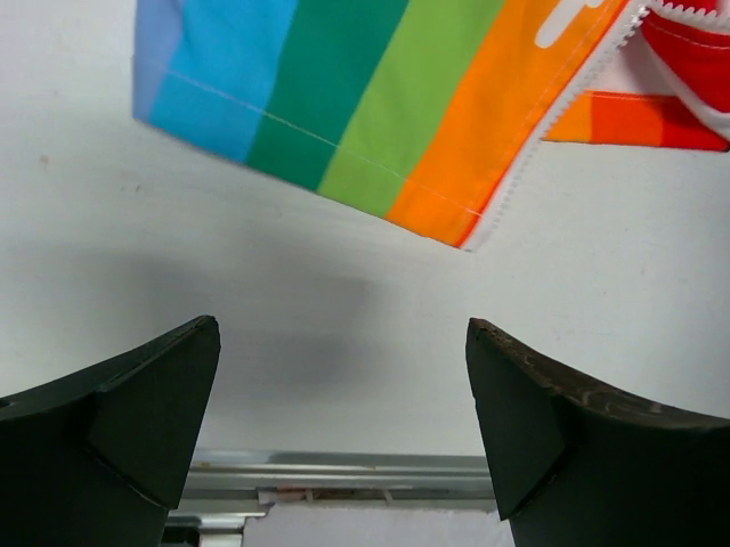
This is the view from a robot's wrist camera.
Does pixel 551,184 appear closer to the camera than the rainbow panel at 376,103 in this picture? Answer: No
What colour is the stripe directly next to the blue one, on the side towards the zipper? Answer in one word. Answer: Green
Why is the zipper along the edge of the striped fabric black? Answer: It isn't black; it's white.
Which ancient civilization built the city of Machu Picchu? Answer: Machu Picchu was built by the Inca civilization.
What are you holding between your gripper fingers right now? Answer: Nothing; the gripper is empty.
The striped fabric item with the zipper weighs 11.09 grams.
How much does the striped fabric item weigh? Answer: The striped fabric item weighs 11.09 grams.
